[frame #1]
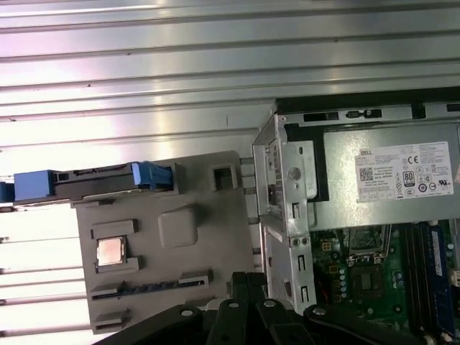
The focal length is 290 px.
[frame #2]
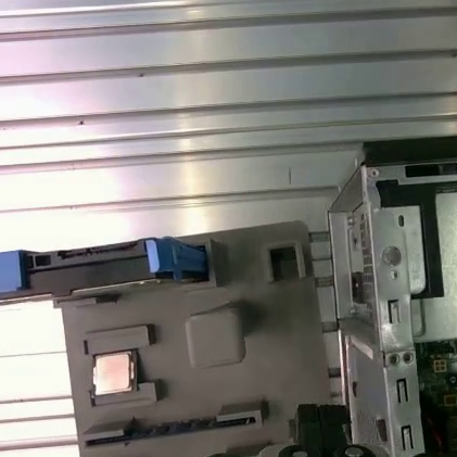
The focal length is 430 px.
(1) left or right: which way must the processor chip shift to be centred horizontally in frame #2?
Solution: Right.
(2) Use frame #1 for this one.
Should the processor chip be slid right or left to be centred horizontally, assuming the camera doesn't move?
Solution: Right.
